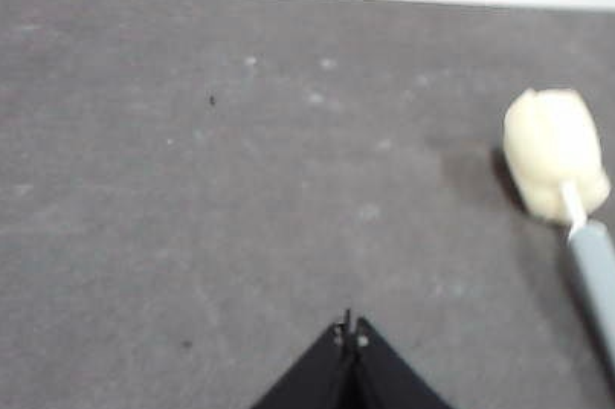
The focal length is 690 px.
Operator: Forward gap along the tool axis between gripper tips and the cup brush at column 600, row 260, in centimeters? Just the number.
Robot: 19
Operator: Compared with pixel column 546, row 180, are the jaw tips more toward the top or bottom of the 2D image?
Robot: bottom
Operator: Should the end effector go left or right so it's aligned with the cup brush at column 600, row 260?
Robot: right
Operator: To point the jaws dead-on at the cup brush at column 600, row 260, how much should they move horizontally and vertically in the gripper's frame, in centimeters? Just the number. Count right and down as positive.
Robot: 12, 7
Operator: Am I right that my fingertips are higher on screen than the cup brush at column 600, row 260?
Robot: no
